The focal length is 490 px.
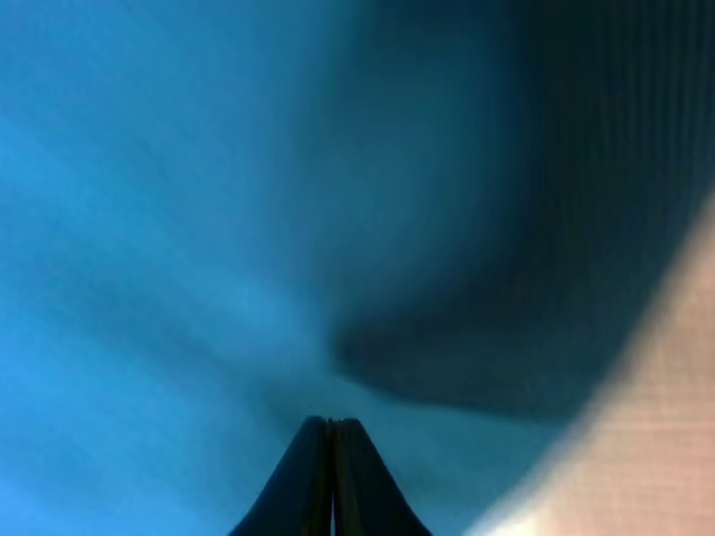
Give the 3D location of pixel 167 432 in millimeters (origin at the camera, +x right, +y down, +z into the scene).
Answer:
(-50, 44, 125)

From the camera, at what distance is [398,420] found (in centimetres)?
11.8

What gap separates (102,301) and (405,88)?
0.085 meters

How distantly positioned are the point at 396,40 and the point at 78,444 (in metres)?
0.131

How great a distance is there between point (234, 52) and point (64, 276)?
0.067m

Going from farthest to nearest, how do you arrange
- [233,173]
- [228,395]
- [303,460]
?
[228,395] > [233,173] > [303,460]

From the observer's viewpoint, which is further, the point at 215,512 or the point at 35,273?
the point at 215,512

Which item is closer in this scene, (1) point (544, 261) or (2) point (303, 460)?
(2) point (303, 460)

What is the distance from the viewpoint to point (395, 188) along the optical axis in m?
0.098

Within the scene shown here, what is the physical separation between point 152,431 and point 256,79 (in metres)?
0.094

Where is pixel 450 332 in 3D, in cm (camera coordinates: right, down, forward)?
(2.1, 1.4, 10.9)

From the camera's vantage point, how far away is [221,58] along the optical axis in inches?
3.59

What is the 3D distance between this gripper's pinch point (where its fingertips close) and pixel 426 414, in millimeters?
32

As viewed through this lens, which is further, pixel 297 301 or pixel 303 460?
pixel 297 301

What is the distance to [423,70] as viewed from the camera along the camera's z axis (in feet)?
0.293

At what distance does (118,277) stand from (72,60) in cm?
4.8

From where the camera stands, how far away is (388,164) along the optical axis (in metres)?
0.096

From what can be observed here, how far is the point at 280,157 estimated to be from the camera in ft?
0.319

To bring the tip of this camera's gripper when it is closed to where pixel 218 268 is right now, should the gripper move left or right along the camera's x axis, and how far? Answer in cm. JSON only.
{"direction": "left", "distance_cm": 2.6}

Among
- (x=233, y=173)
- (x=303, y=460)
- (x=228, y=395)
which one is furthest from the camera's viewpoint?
(x=228, y=395)

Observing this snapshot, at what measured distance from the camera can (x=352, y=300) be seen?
0.108 meters

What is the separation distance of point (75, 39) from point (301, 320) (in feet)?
0.244

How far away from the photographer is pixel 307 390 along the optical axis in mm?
117

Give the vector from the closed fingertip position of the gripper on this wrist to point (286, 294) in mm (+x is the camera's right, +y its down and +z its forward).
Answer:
(-10, -28, 14)

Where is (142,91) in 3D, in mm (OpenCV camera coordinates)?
(-43, -36, 95)

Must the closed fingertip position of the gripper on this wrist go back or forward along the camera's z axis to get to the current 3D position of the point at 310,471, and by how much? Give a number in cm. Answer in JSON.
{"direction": "back", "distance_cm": 2.6}

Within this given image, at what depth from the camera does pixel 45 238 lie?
0.357ft
